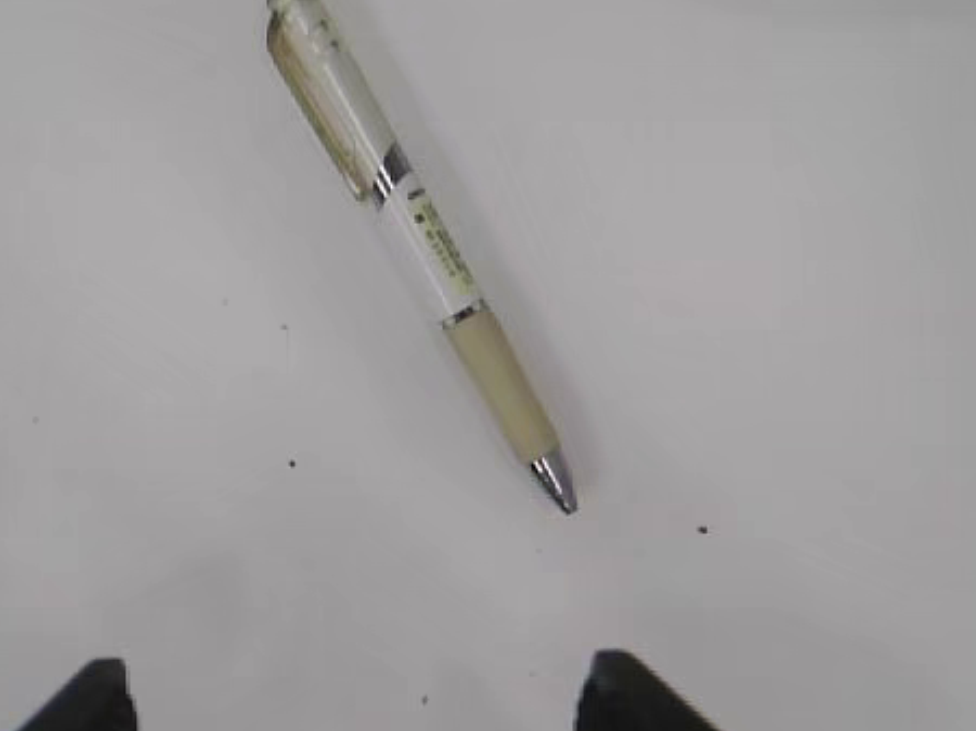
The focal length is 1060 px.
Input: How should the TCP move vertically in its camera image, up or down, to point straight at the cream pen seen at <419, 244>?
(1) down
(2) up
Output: 2
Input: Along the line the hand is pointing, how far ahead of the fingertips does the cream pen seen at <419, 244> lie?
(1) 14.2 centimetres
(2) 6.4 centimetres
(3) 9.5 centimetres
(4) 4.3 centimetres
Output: 1
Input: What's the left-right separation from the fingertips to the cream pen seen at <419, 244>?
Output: Right by 1.9 centimetres.
